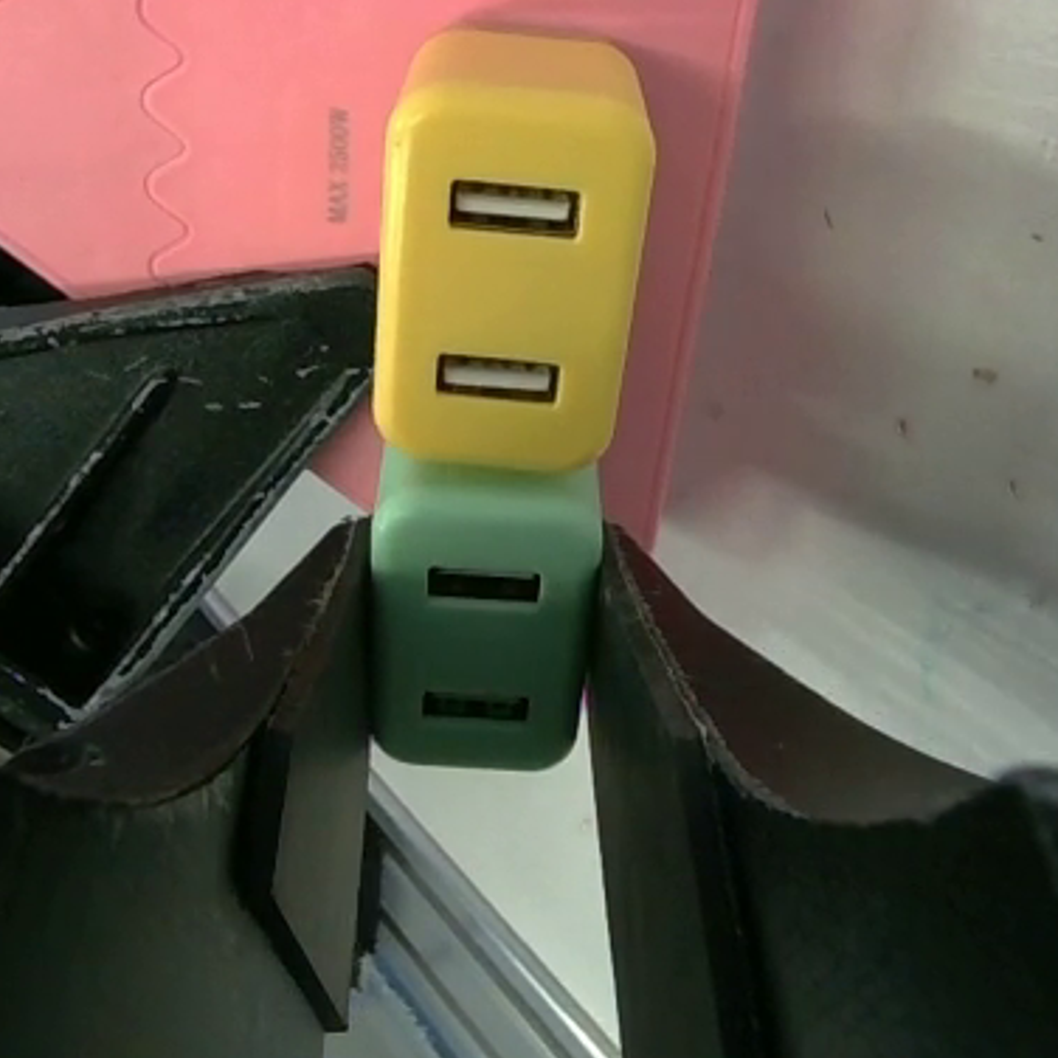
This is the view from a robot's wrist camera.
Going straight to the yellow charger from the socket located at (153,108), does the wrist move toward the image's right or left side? right
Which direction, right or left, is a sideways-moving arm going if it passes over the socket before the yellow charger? right
